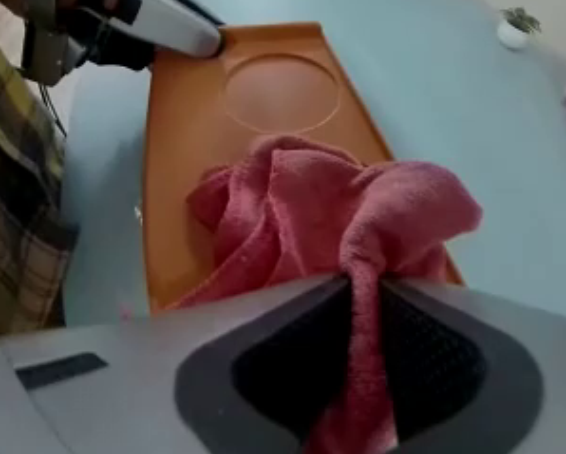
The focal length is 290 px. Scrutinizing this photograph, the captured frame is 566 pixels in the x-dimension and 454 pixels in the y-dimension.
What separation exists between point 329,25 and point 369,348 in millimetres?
398

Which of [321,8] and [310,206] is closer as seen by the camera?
[310,206]

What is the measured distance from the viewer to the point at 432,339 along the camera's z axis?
0.255ft

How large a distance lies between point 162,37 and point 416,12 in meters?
0.45

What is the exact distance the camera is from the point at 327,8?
35.3cm

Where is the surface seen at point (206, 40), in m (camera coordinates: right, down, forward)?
(-0.062, -0.125, 0.178)

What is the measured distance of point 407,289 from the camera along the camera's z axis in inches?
3.80

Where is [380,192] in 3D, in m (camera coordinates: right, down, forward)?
(0.039, -0.013, 0.111)

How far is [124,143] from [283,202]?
0.664 ft

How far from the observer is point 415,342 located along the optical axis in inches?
3.40

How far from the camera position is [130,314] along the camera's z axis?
0.20m

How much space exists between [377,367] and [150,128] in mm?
173

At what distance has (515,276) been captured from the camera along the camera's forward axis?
197 mm

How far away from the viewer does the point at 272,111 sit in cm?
17.6

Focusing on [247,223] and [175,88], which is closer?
[247,223]

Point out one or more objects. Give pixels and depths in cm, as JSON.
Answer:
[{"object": "red cloth", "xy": [335, 208], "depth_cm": 12.2}]

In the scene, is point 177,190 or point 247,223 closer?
point 247,223

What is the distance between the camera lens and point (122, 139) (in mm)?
254
